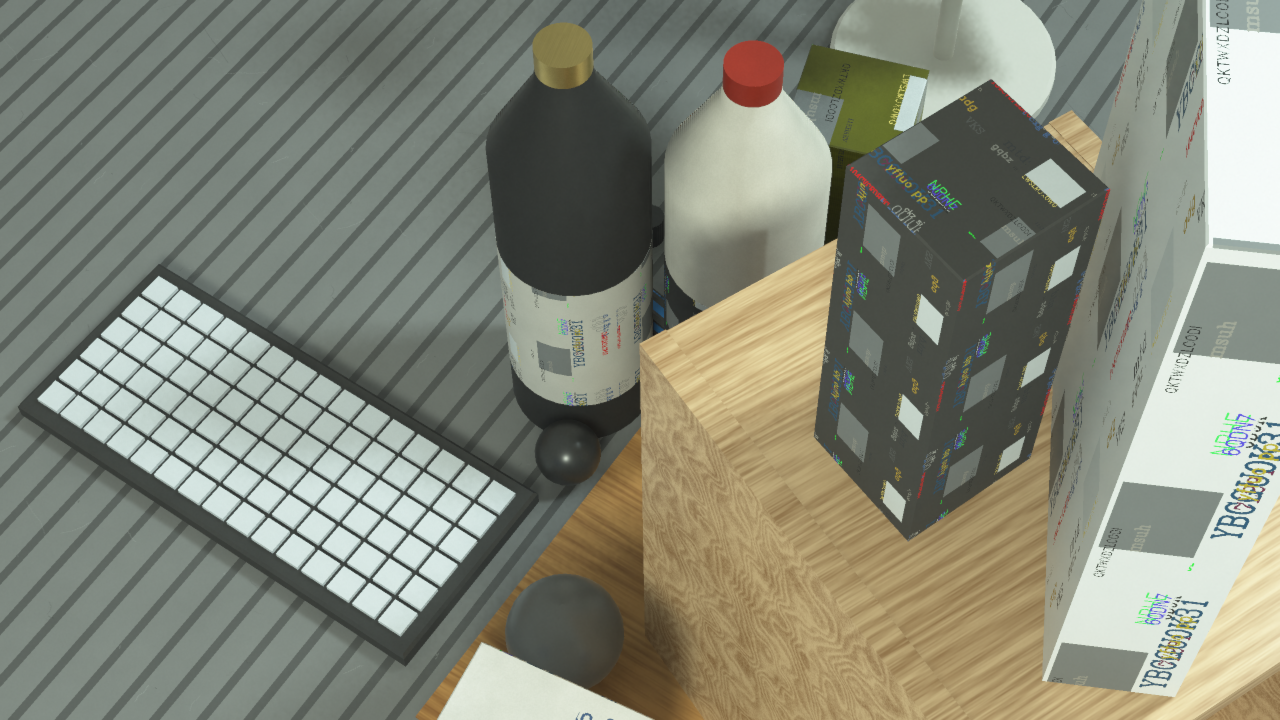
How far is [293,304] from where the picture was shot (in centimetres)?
131.4

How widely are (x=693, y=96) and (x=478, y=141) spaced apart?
151mm

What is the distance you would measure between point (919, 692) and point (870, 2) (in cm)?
71.2

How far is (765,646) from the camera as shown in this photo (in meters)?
0.980

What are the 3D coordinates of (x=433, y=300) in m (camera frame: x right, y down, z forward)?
(-0.132, -0.038, 1.315)

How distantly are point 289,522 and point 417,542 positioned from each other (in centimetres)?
7.8

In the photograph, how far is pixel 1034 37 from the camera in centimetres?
141.2

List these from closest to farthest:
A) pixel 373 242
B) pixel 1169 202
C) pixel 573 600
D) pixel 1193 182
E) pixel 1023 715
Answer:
pixel 1193 182 < pixel 1169 202 < pixel 1023 715 < pixel 573 600 < pixel 373 242

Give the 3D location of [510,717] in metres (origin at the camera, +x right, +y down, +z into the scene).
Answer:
(-0.062, 0.170, 0.977)

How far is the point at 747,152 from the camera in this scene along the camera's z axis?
3.383 feet

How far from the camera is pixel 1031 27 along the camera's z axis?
141.7 cm

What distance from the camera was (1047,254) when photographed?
738 mm

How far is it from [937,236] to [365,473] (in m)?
0.584

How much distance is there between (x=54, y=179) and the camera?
1.371m

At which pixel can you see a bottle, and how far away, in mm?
(573, 237), 1082 mm

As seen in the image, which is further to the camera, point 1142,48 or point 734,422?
point 734,422

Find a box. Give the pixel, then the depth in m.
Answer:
(951, 303), 0.725 m

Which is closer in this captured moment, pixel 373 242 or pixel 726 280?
pixel 726 280

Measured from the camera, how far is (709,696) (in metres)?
1.120
